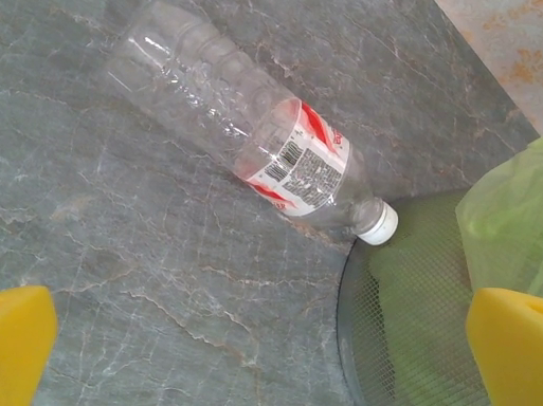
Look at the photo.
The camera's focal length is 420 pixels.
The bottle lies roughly 16.2 centimeters from the fingertips.
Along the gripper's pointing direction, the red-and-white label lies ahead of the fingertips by 15.5 centimeters.
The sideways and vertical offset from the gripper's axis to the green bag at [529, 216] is 14.0 centimeters right and 5.1 centimeters down.
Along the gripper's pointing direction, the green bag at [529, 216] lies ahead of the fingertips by 11.2 centimeters.
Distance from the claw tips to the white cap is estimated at 22.5 centimeters.
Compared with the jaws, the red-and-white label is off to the right.
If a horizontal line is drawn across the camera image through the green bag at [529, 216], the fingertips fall below it.
